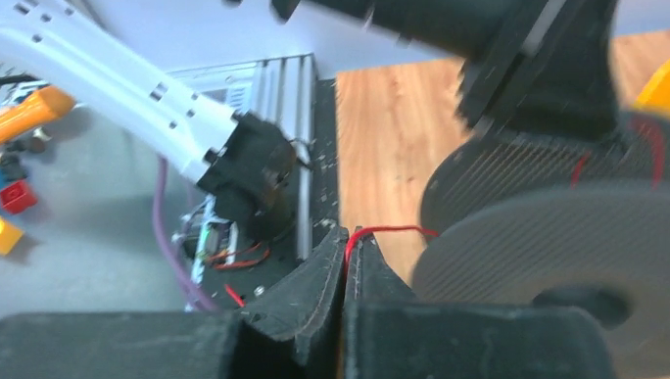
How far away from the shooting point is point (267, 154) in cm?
38.6

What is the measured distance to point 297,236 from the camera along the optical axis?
485 millimetres

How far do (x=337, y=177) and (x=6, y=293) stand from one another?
16.12 inches

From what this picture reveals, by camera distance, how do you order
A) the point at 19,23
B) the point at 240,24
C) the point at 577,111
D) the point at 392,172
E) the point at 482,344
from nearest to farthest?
the point at 482,344
the point at 577,111
the point at 19,23
the point at 392,172
the point at 240,24

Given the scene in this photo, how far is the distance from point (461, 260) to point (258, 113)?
0.461 m

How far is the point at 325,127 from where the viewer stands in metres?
0.596

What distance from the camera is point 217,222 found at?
0.516 meters

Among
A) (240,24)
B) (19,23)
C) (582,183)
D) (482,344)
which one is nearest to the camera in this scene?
(482,344)

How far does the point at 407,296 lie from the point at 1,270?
0.616 metres

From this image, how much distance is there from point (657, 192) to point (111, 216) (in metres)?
0.570

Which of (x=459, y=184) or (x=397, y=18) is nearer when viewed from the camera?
(x=397, y=18)

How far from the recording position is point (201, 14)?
0.620 meters

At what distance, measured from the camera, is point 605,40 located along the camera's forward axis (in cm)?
17.1

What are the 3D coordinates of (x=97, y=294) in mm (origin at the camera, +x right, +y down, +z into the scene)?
(-266, 118, 488)

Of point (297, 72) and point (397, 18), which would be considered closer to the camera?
point (397, 18)

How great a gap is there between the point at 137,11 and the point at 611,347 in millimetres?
684

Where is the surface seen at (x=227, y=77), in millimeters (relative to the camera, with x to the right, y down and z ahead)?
(-168, -177, 675)

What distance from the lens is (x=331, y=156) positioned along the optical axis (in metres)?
0.558

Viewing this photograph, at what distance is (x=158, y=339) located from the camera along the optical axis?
33mm

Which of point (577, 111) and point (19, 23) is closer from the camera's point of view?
point (577, 111)

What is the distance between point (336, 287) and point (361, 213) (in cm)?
40.1

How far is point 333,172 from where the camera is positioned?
54.3 cm

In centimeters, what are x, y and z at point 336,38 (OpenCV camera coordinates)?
(0.3, -23.4, 65.2)
